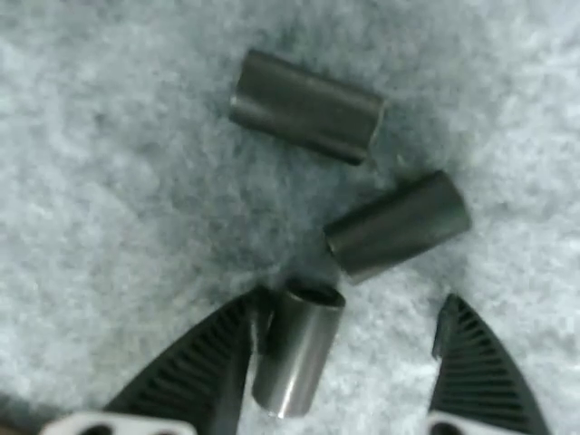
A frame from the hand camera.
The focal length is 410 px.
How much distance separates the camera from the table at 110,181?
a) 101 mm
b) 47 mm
a)
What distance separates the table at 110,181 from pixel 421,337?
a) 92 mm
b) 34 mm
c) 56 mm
a)
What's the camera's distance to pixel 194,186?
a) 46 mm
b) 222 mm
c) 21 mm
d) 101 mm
d)
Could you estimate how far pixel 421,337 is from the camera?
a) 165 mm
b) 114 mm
b)
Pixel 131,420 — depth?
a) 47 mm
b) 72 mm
b)
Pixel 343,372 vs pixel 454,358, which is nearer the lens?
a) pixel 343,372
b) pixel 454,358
b)
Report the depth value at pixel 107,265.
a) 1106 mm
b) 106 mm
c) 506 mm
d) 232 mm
b)
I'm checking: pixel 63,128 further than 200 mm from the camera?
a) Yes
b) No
b)
